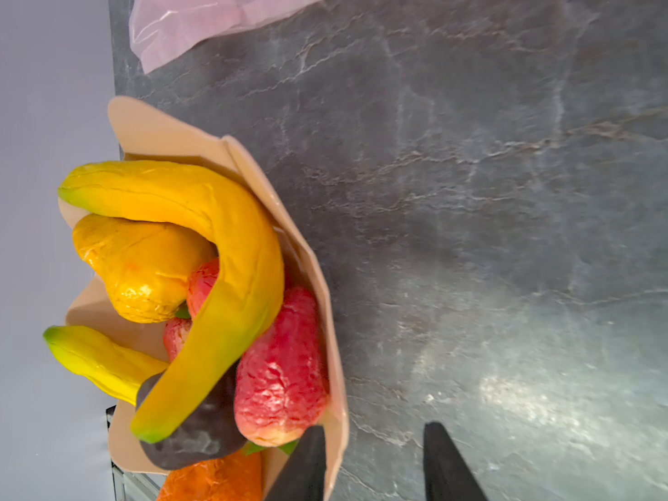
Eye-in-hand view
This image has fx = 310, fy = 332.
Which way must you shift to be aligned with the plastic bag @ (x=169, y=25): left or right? left
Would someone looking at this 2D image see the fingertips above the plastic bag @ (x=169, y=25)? no
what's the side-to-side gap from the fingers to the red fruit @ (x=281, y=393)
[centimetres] 3.4 to the left
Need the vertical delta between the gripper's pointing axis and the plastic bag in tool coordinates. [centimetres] 12.9 up
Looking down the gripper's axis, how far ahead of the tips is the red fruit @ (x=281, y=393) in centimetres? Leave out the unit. 2.9
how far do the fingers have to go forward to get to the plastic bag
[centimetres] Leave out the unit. 17.5
